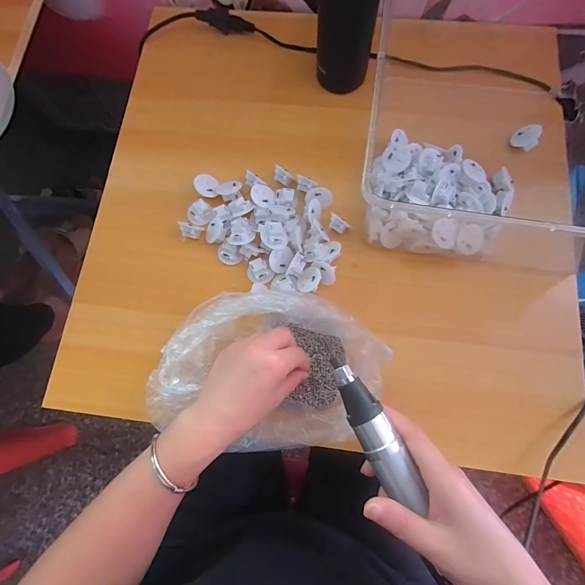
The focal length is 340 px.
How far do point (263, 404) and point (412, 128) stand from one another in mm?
417

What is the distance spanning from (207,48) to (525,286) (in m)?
0.573

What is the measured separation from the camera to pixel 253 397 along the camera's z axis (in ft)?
0.941

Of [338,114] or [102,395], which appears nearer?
[102,395]

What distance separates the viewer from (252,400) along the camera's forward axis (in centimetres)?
28.7

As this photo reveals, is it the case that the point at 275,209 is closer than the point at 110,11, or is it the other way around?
the point at 275,209

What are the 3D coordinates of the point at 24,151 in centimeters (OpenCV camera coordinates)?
(-76.2, -40.1, 95.3)

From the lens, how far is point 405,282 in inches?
17.25

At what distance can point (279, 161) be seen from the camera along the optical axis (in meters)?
0.481

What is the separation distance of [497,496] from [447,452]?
647 mm

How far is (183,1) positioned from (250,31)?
150 mm

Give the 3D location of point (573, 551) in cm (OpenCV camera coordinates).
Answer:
(68.6, 63.1, 81.7)

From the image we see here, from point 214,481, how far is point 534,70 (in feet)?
2.400

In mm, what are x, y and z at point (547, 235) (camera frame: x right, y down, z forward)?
(321, -71, 422)

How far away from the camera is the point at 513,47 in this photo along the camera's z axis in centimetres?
51.4

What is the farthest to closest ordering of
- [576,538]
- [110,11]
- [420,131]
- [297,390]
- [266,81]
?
[576,538] > [110,11] > [266,81] > [420,131] > [297,390]

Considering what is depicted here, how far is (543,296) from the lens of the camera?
0.404 m

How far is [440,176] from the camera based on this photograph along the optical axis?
39.1 cm

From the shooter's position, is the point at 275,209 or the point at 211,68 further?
the point at 211,68

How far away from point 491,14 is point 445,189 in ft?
1.243

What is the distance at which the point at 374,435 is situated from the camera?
0.267 metres

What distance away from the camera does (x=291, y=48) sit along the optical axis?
517mm

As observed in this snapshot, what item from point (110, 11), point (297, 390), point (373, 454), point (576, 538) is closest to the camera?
point (373, 454)
